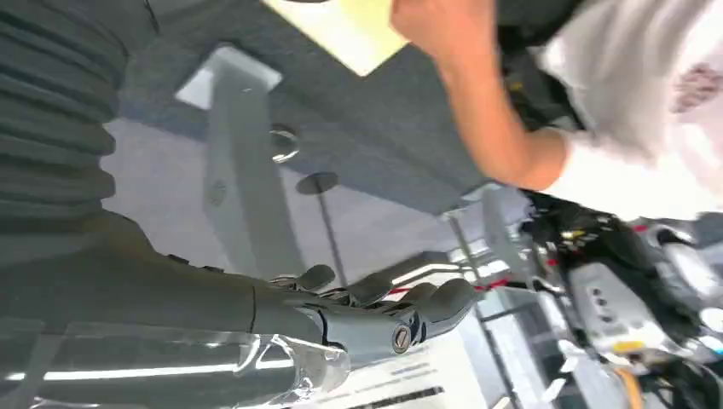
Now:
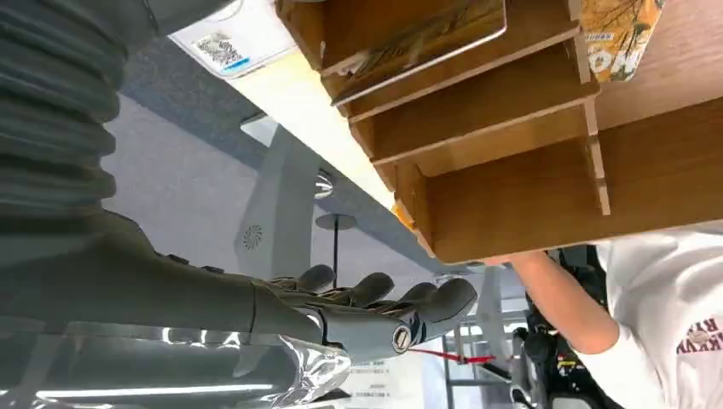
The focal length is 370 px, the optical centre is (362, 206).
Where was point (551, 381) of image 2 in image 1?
[564, 258]
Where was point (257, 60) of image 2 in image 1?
out of view
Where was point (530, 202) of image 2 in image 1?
out of view
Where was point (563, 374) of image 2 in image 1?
[575, 250]
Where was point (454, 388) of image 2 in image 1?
[489, 324]
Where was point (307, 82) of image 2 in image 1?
out of view
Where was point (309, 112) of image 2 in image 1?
out of view
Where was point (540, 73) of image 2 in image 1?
out of view
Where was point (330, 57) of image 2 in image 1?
out of view
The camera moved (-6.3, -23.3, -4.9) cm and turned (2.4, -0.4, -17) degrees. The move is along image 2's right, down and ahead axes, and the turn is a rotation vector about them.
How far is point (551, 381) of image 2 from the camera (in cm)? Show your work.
Match in image 1: (564, 258)
Lens distortion: small
Without the rotation = (564, 258) rotated by (-2.4, 0.4, 17) degrees = (543, 332)
Shift in y = 332 - 381 = -49 px
Pixels from centre = 332 - 206 = 126 px
Depth = (focal length * move down - pixels from centre * move ahead) / shift = (370 * (-23.3) - 126 * (-4.9)) / (-49) = (-8621 - (-617.4)) / (-49) = -8003.6 / (-49) = 163.3 cm
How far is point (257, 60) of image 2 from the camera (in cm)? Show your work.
Match in image 1: out of view, so can't triangulate
Estimated depth ~ 21.8 cm
